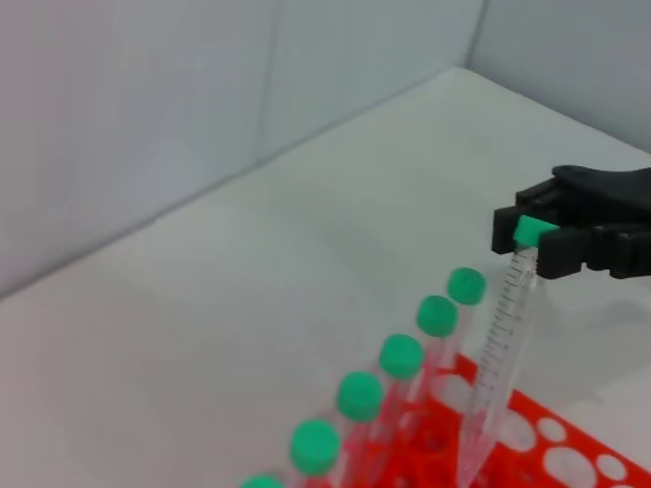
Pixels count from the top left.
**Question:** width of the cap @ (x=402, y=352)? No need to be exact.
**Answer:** 2 cm.

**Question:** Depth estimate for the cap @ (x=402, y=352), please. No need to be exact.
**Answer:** 38 cm.

